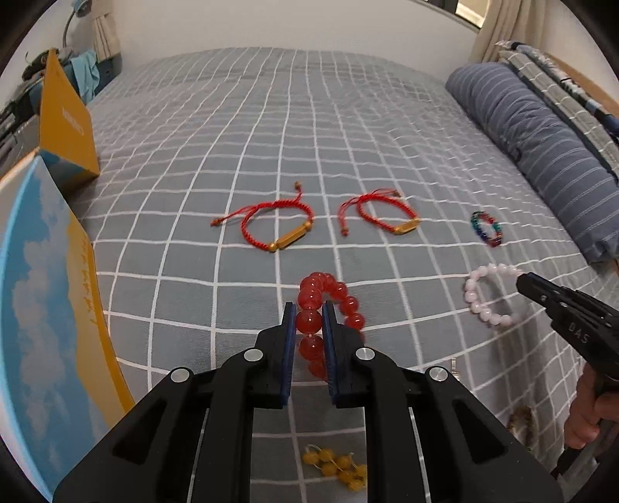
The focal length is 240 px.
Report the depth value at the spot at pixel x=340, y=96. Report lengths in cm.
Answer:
50.5
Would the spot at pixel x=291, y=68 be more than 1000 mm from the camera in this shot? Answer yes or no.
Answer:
No.
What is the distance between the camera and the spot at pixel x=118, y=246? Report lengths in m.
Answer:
0.178
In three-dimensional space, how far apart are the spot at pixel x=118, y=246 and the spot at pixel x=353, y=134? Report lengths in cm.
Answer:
38.5
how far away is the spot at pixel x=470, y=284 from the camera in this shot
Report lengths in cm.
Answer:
19.9
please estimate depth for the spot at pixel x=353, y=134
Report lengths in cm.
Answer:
37.1
